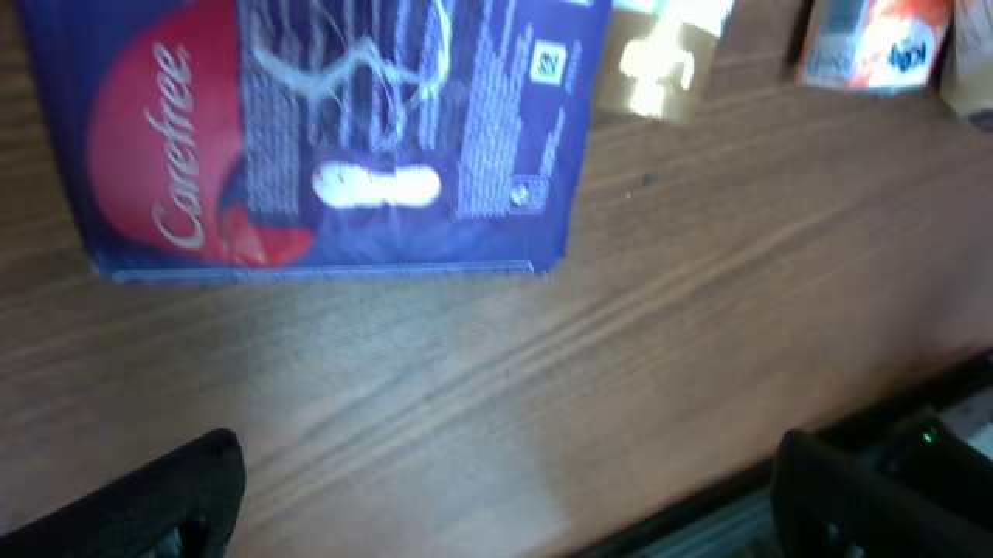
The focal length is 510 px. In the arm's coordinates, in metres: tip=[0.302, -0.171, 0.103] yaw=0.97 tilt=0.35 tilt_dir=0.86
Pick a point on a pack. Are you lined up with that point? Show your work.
Pack: at (301, 138)
Where the gripper would land: (391, 233)
Gap right in the picture ≈ -0.025 m
Gap up in the picture ≈ 0.049 m
Picture right, in the arm's axes = (cos(yaw), sin(yaw)) = (cos(0.97), sin(0.97)) = (0.565, 0.825)
Picture up, in the arm's axes = (-sin(yaw), cos(yaw)) = (-0.825, 0.565)
Move = gap right * picture right + gap up * picture up = -0.025 * (0.565, 0.825) + 0.049 * (-0.825, 0.565) = (-0.055, 0.007) m
Target = tip + move = (0.302, -0.171) + (-0.055, 0.007) = (0.247, -0.164) m
Distance to move = sqrt((-0.055)^2 + 0.007^2) = 0.055 m
Lined up (within 0.02 m)? 0.055 >= 0.02, so no
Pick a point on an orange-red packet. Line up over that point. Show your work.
Orange-red packet: at (874, 37)
Where the gripper would land: (391, 233)
Gap right in the picture ≈ 0.186 m
Gap up in the picture ≈ 0.068 m
Picture right, in the arm's axes = (cos(yaw), sin(yaw)) = (cos(0.97), sin(0.97)) = (0.565, 0.825)
Picture up, in the arm's axes = (-sin(yaw), cos(yaw)) = (-0.825, 0.565)
Move = gap right * picture right + gap up * picture up = 0.186 * (0.565, 0.825) + 0.068 * (-0.825, 0.565) = (0.049, 0.192) m
Target = tip + move = (0.302, -0.171) + (0.049, 0.192) = (0.351, 0.021) m
Distance to move = sqrt(0.049^2 + 0.192^2) = 0.198 m
Lined up before moving (within 0.02 m)? 0.198 >= 0.02, so no
